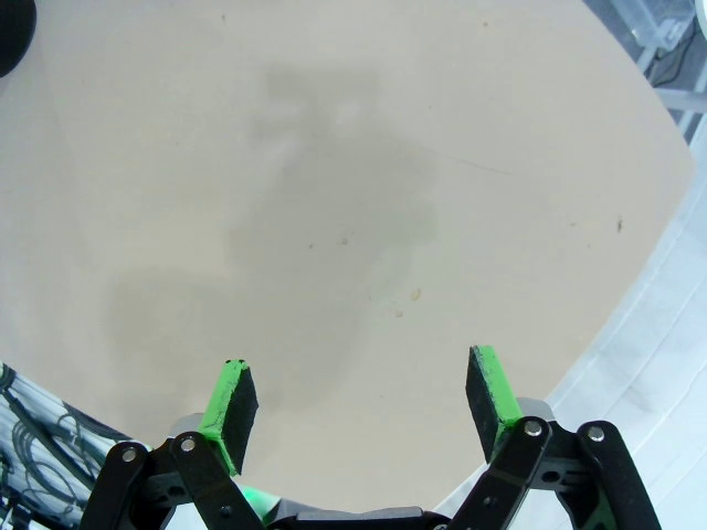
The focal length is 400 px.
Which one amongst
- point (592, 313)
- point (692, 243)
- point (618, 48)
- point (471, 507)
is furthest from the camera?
point (692, 243)

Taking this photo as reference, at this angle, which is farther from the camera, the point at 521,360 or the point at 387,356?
the point at 521,360

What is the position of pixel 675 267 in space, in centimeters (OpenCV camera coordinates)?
(123.7, -2.1, 119.2)

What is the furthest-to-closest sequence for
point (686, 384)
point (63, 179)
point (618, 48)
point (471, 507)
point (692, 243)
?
point (692, 243), point (686, 384), point (618, 48), point (63, 179), point (471, 507)

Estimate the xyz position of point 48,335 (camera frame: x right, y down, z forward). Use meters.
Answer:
(-0.290, 0.059, 0.298)

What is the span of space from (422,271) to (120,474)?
0.282 m

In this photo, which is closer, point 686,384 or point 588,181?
point 588,181

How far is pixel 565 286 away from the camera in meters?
0.361

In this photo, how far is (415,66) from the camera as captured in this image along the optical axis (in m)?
0.269

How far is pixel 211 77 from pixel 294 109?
0.066 metres

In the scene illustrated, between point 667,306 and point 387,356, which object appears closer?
point 387,356

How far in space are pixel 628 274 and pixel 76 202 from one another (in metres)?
0.539

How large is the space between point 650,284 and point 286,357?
153.6 centimetres

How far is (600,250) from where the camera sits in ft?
1.160

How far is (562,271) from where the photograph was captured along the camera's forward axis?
354 mm

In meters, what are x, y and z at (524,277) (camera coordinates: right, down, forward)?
(0.157, 0.004, 0.349)

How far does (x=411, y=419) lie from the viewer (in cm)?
39.1

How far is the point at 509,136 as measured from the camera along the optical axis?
298 mm

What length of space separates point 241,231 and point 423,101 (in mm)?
169

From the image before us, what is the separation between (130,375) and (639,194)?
1.755 feet

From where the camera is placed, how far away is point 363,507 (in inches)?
17.28

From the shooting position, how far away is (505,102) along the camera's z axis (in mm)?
287

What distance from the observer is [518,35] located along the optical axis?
267 mm
